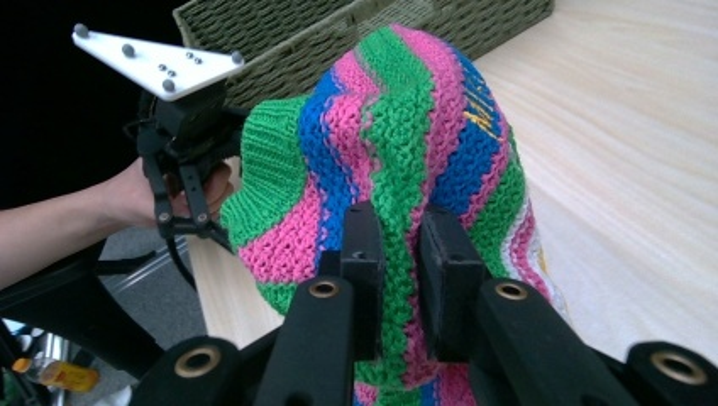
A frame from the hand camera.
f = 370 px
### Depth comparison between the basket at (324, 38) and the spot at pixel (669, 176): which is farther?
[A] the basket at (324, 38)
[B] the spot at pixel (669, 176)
A

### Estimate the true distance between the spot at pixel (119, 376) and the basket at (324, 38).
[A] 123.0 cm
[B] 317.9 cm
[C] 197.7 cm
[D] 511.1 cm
A

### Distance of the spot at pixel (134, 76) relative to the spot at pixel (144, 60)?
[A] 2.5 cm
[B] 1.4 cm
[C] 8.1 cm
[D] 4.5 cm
B

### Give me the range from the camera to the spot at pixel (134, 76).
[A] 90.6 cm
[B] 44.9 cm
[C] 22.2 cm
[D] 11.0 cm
C

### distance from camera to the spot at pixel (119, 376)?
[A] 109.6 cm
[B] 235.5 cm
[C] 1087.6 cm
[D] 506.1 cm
A

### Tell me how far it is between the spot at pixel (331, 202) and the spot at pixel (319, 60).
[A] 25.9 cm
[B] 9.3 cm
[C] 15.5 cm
A

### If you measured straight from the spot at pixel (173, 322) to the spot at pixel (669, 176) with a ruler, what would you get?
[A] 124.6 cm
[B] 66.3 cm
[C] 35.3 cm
A

